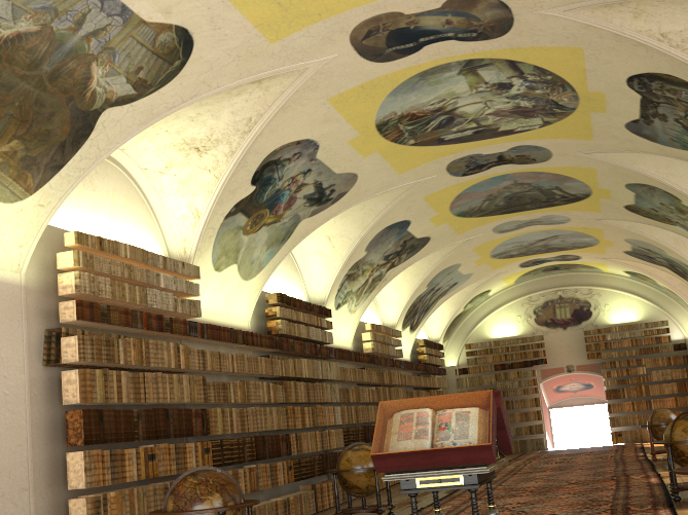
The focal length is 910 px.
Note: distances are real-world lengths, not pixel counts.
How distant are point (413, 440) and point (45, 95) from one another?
6.10 m

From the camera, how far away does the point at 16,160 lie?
37.6 ft

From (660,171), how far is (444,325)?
18747 mm

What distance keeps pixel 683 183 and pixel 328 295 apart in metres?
9.13

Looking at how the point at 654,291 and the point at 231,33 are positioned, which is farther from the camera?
the point at 654,291

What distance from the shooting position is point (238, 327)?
19.1 meters

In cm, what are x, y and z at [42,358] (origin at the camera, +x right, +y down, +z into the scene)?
(-416, 139, 1255)

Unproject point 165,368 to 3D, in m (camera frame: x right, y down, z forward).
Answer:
(-2.92, 1.81, 14.83)

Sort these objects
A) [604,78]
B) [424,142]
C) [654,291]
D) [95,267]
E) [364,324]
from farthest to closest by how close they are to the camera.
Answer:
[654,291]
[364,324]
[424,142]
[604,78]
[95,267]

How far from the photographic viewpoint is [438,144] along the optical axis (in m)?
19.3

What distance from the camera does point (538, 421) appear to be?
39058 millimetres

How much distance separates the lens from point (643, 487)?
57.9ft

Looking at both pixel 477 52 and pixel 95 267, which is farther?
pixel 477 52

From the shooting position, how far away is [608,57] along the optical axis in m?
14.5

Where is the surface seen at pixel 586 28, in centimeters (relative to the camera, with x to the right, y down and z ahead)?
(357, -338, 1353)

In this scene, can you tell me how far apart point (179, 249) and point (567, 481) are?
10.6 m

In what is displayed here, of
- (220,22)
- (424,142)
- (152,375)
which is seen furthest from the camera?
(424,142)

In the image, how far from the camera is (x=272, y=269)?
1998 centimetres

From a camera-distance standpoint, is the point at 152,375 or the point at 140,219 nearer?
the point at 152,375

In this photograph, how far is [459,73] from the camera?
15676 mm

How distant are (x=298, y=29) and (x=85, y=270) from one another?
4.57 metres

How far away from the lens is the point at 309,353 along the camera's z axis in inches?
847

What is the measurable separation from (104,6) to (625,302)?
3212 cm
